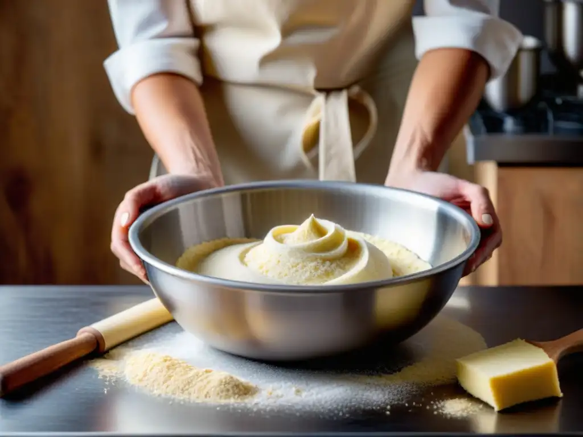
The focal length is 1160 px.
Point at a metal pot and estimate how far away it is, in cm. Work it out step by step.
Position in the image: (517, 78)
Endpoints: (498, 111), (540, 41)
Span in the image = sqrt((540 - 498)**2 + (111 - 41)**2) = 82 px
True span ~ 15.2 cm
Distance = focal length * true span / span in the image = 1160 * 15.2 / 82 = 215.0 cm
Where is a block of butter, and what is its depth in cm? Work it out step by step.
Position in the image: (509, 374)
Endpoints: (457, 374), (557, 375)
Span in the image = sqrt((557 - 457)**2 + (375 - 374)**2) = 100 px
True span ~ 8.9 cm
Distance = focal length * true span / span in the image = 1160 * 8.9 / 100 = 103.2 cm
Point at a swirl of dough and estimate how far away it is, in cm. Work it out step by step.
Position in the image: (300, 257)
Endpoints: (199, 262), (385, 255)
Span in the image = sqrt((385 - 199)**2 + (262 - 255)**2) = 186 px
True span ~ 18.0 cm
Distance = focal length * true span / span in the image = 1160 * 18.0 / 186 = 112.3 cm
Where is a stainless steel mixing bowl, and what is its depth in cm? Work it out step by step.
Position in the image: (304, 306)
Endpoints: (147, 271), (464, 262)
Span in the image = sqrt((464 - 147)**2 + (271 - 262)**2) = 317 px
True span ~ 29.5 cm
Distance = focal length * true span / span in the image = 1160 * 29.5 / 317 = 107.9 cm
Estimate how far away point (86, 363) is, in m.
1.12
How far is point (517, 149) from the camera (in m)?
1.98
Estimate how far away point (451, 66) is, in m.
1.54
